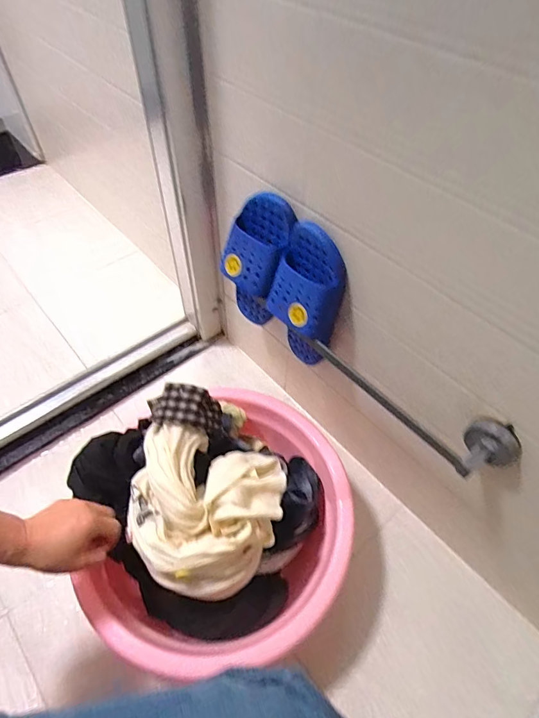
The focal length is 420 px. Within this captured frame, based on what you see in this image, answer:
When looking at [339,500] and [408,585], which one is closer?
[339,500]

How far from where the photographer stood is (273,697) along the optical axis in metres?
0.287

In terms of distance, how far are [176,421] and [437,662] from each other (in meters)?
0.521

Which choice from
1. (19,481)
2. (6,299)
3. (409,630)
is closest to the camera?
(409,630)

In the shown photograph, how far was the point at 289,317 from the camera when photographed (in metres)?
0.590

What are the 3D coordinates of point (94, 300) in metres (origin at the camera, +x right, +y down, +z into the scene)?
(-0.523, -0.174, 1.244)

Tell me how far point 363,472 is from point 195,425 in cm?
39.1

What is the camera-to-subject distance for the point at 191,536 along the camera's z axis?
0.521 metres

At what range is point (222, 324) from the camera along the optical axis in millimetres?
965

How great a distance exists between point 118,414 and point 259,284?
0.453 metres

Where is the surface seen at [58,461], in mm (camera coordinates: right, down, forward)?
(-417, 203, 821)

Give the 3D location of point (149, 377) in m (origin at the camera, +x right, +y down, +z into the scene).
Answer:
(-0.262, 0.040, 0.906)

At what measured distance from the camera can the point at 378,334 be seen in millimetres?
580

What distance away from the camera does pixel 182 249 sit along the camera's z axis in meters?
0.838

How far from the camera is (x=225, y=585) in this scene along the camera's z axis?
1.673 feet

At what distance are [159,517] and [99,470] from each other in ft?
0.546

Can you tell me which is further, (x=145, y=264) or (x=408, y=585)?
(x=145, y=264)

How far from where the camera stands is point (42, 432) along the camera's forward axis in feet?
2.679

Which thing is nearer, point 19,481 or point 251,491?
point 251,491

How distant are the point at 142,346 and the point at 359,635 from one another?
66.7 centimetres

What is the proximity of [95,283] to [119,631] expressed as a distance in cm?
93.4

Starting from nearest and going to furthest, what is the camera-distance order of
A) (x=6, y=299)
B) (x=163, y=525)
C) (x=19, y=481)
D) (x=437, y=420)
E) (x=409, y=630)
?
(x=163, y=525), (x=437, y=420), (x=409, y=630), (x=19, y=481), (x=6, y=299)

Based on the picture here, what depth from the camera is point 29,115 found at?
4.116 ft
